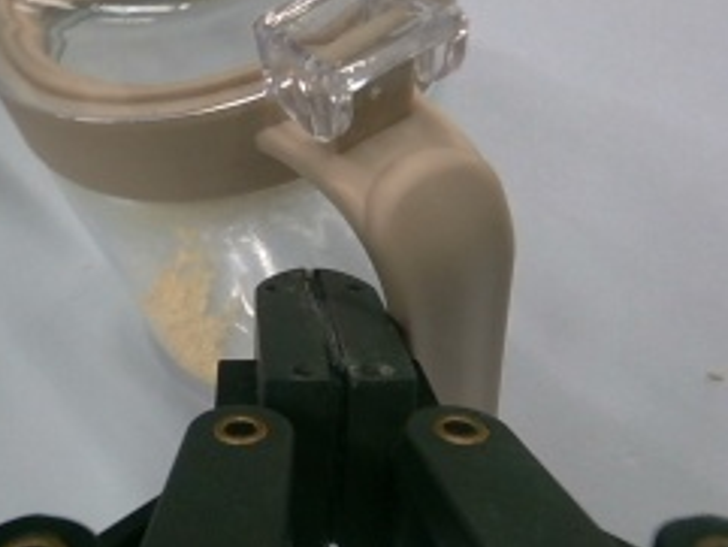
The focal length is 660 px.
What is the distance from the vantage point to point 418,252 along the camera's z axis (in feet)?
0.27

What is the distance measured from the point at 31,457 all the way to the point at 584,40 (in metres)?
0.21

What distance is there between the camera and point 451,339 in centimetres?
9.3

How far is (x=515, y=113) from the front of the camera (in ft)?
0.69

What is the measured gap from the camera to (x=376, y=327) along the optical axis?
86 mm

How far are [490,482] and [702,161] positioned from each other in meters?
0.16

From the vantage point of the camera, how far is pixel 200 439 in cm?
6.4

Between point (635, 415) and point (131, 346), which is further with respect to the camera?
point (131, 346)

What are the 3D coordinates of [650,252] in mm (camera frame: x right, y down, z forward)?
(70, -5, 175)

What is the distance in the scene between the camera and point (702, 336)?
0.16 metres

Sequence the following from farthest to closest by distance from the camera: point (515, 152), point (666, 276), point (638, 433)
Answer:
point (515, 152)
point (666, 276)
point (638, 433)

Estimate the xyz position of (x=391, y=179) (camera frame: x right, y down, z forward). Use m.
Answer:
(0.003, -0.011, 0.079)

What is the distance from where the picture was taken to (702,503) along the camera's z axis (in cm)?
14.0

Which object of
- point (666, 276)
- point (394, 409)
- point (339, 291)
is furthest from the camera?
point (666, 276)

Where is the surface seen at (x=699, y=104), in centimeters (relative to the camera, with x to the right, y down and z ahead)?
(9.3, -4.8, 20.4)

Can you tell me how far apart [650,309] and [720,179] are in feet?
0.15

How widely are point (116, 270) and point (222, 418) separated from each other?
5.23 inches

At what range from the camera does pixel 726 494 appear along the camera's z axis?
0.14m

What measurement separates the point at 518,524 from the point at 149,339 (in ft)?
0.44

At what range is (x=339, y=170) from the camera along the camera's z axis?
8.2 centimetres

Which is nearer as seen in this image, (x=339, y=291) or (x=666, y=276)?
(x=339, y=291)

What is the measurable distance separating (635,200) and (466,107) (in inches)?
2.27
